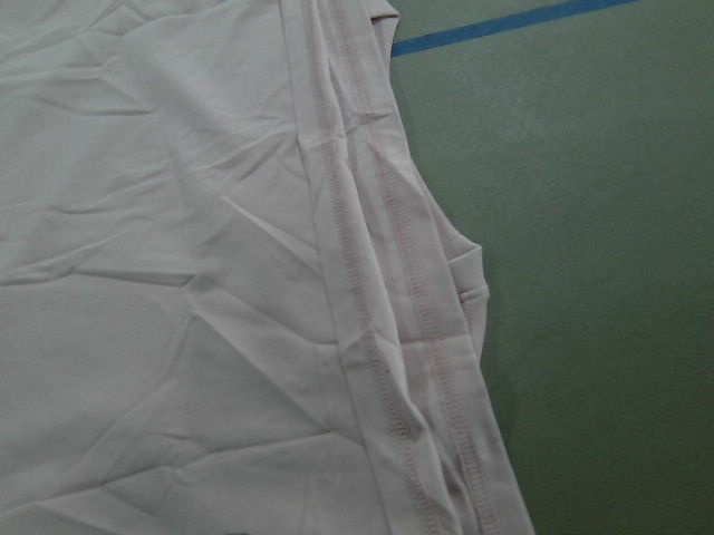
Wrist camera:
closest to lens, the spot at pixel (369, 226) or the spot at pixel (239, 37) = spot at pixel (369, 226)
